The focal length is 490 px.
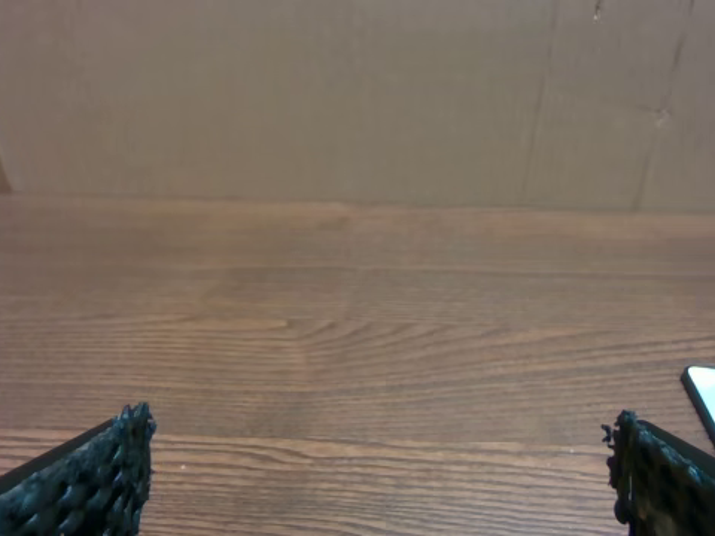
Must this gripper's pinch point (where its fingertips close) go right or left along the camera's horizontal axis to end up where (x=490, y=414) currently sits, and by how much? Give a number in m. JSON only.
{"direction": "right", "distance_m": 0.083}

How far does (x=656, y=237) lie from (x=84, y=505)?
0.60 m

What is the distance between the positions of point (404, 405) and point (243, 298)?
0.19 meters

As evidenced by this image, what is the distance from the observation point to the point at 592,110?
1.799ft

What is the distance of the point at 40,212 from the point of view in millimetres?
611

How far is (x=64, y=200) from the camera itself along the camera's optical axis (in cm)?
64.2

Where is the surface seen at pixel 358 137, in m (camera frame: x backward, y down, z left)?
(-0.587, -0.157, -0.002)

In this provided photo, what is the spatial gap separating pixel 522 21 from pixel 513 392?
15.90 inches

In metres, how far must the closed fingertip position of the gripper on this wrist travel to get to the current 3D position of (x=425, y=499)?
0.20

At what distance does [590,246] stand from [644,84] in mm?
200

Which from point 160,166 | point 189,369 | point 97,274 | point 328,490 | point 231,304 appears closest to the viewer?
point 328,490

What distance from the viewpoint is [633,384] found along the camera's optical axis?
0.33m

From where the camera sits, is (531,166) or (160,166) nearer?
(531,166)

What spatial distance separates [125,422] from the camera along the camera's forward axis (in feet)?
0.29

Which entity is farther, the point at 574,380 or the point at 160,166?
the point at 160,166

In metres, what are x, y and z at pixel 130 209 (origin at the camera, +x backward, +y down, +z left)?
(-0.612, -0.072, 0.279)

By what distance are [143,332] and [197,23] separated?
0.35 meters

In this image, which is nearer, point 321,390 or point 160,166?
point 321,390

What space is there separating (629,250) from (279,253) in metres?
0.37

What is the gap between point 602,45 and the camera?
1.692 feet

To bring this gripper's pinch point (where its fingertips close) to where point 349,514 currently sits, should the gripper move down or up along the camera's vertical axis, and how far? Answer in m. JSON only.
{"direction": "down", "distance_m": 0.098}

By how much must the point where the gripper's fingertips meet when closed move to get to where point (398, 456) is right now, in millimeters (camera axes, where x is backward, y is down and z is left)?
(-194, 79, -20)

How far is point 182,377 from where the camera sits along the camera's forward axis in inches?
13.93

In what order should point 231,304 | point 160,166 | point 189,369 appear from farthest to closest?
point 160,166 → point 231,304 → point 189,369

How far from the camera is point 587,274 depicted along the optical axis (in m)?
0.46

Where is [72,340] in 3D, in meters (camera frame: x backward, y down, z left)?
(-0.393, 0.057, 0.224)

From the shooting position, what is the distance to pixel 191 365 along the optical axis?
1.196 feet
